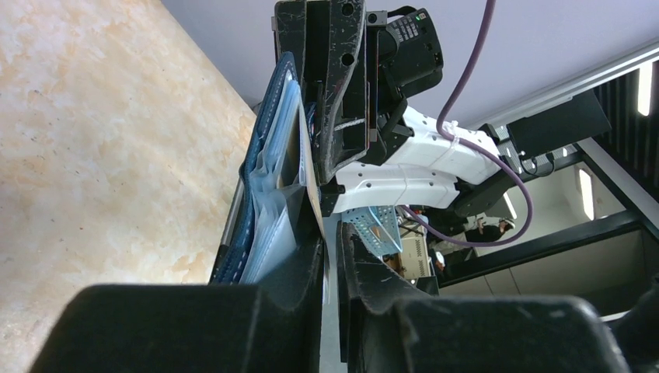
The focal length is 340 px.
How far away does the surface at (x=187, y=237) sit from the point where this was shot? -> 40.0 cm.
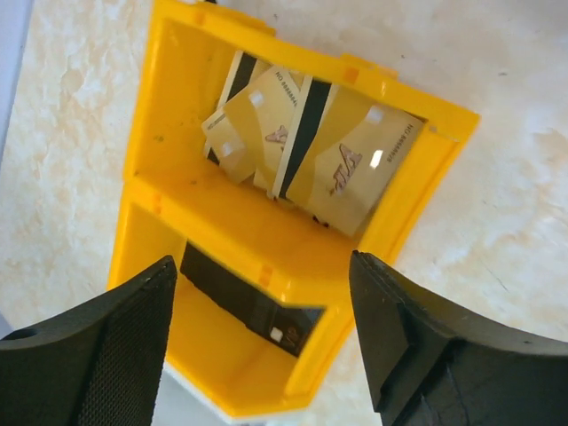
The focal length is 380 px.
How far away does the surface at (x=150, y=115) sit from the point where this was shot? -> 23.6 cm.
